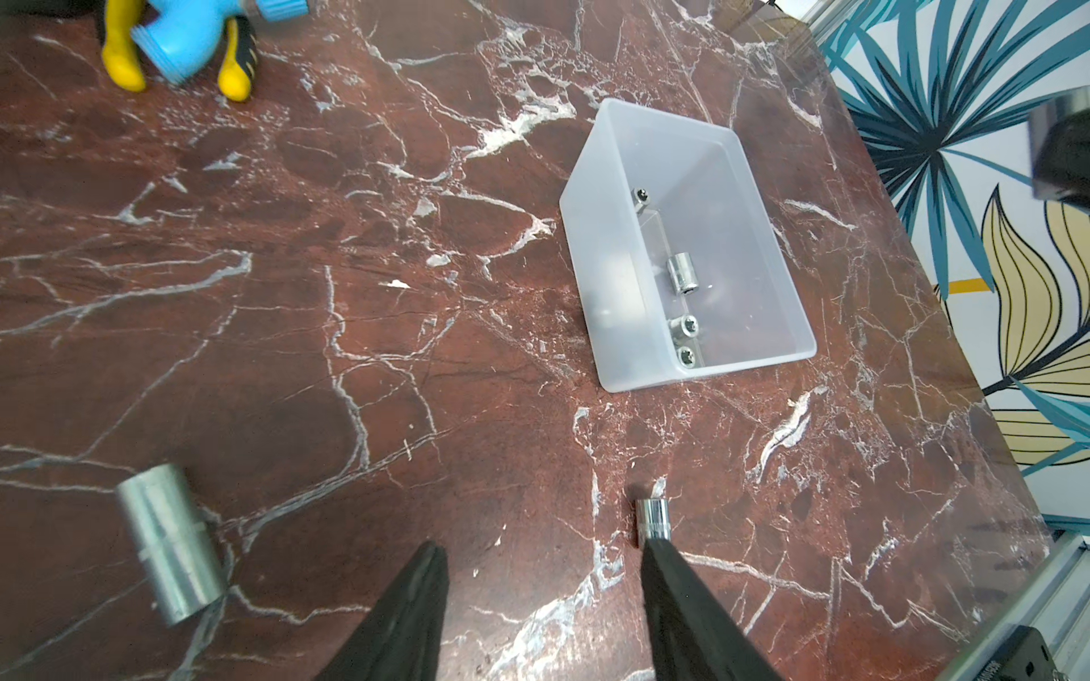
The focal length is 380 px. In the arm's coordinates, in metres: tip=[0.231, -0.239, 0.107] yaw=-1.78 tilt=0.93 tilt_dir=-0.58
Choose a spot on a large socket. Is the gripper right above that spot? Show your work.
Large socket: at (168, 542)
Going straight down, the gripper lands at: (451, 530)
Error right in the image ~ -0.097 m
Error up in the image ~ 0.000 m
Image right, in the arm's axes = (cos(yaw), sin(yaw)) = (cos(-1.78), sin(-1.78)) = (-0.208, -0.978)
Image up, in the arm's axes = (-sin(yaw), cos(yaw)) = (0.978, -0.208)
Move = error right * image right + error up * image up = -0.097 * (-0.208, -0.978) + 0.000 * (0.978, -0.208) = (0.020, 0.095) m
New position = tip + move = (0.231, -0.239) + (0.020, 0.095) = (0.251, -0.144) m
Distance to move = sqrt(0.020**2 + 0.095**2) = 0.097 m
Lined up (within 0.02 m)? 0.097 >= 0.02, so no
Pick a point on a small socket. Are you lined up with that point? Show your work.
Small socket: at (652, 518)
Going straight down, the gripper lands at: (451, 530)
Error right in the image ~ 0.104 m
Error up in the image ~ 0.004 m
Image right, in the arm's axes = (cos(yaw), sin(yaw)) = (cos(-1.78), sin(-1.78)) = (-0.208, -0.978)
Image up, in the arm's axes = (-sin(yaw), cos(yaw)) = (0.978, -0.208)
Move = error right * image right + error up * image up = 0.104 * (-0.208, -0.978) + 0.004 * (0.978, -0.208) = (-0.018, -0.103) m
New position = tip + move = (0.231, -0.239) + (-0.018, -0.103) = (0.213, -0.342) m
Distance to move = sqrt((-0.018)**2 + (-0.103)**2) = 0.105 m
Lined up (within 0.02 m)? 0.105 >= 0.02, so no
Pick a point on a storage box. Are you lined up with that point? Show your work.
Storage box: at (595, 253)
Going straight down, the gripper lands at: (451, 530)
Error right in the image ~ 0.064 m
Error up in the image ~ 0.137 m
Image right, in the arm's axes = (cos(yaw), sin(yaw)) = (cos(-1.78), sin(-1.78)) = (-0.208, -0.978)
Image up, in the arm's axes = (-sin(yaw), cos(yaw)) = (0.978, -0.208)
Move = error right * image right + error up * image up = 0.064 * (-0.208, -0.978) + 0.137 * (0.978, -0.208) = (0.121, -0.091) m
New position = tip + move = (0.231, -0.239) + (0.121, -0.091) = (0.352, -0.330) m
Distance to move = sqrt(0.121**2 + (-0.091)**2) = 0.151 m
Lined up (within 0.02 m)? 0.151 >= 0.02, so no
